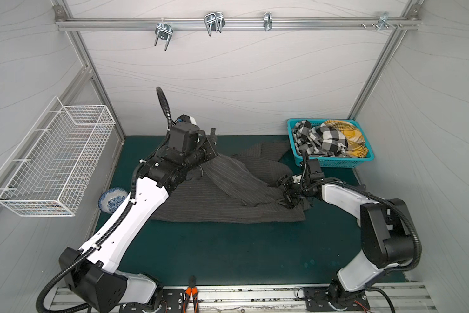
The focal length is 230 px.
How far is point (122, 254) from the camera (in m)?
0.43
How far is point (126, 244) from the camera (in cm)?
44.2
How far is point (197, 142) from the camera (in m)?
0.56
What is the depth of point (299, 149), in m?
1.11
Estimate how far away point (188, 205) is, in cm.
96.5
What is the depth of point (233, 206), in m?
0.95
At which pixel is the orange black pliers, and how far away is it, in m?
(192, 290), 0.761 m
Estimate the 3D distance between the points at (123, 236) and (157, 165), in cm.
15.7
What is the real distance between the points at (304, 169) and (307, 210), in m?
0.27
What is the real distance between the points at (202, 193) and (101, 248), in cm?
61.4
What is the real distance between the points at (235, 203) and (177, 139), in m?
0.52
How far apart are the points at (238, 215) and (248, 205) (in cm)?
6.1
